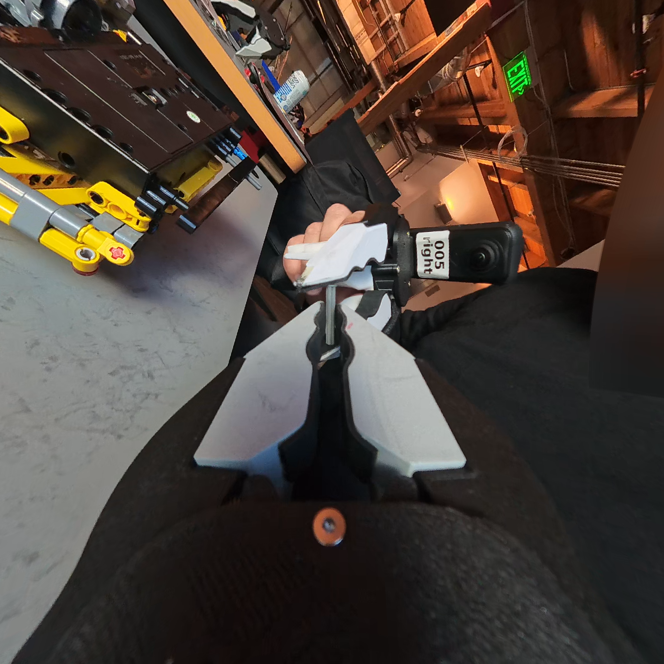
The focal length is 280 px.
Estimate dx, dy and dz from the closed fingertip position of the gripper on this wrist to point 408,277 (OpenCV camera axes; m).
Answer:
(0.068, -0.033, 0.094)

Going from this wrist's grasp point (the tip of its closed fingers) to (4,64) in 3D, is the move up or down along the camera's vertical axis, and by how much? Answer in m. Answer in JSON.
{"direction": "up", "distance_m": 0.077}

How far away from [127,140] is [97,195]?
0.03m

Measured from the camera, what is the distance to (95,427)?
0.10m

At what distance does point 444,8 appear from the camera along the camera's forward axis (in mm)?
2770

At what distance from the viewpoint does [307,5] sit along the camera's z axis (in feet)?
16.12

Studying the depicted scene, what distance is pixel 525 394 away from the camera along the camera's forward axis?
0.806 feet

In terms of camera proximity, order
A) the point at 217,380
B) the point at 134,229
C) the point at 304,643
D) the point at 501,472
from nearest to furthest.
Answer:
the point at 304,643, the point at 501,472, the point at 217,380, the point at 134,229

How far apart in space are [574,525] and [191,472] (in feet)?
0.77

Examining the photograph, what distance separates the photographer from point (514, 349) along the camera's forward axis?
0.917 ft

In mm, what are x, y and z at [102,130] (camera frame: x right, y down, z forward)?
(-94, -82, 114)

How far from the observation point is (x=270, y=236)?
3.340ft

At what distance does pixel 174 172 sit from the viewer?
0.14 m

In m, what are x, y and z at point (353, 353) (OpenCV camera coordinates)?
(0.008, 0.008, 0.098)

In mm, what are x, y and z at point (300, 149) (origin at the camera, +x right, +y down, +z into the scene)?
(-73, -420, 641)

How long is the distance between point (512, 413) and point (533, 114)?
15.372ft

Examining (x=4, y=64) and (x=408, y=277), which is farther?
(x=408, y=277)

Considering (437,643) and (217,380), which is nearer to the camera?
(437,643)

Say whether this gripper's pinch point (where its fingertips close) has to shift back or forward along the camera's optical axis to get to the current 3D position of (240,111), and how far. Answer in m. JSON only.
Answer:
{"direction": "forward", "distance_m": 0.381}

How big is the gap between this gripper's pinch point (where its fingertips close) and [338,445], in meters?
0.15

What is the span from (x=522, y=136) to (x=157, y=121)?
4.78m

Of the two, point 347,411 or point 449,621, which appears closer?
point 449,621

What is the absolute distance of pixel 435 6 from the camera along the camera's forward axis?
2765 millimetres

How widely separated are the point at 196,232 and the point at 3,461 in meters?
0.19

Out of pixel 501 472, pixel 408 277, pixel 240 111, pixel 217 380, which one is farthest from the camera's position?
pixel 240 111

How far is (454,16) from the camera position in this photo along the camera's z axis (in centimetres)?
278.7

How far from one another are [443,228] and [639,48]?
349.9 centimetres
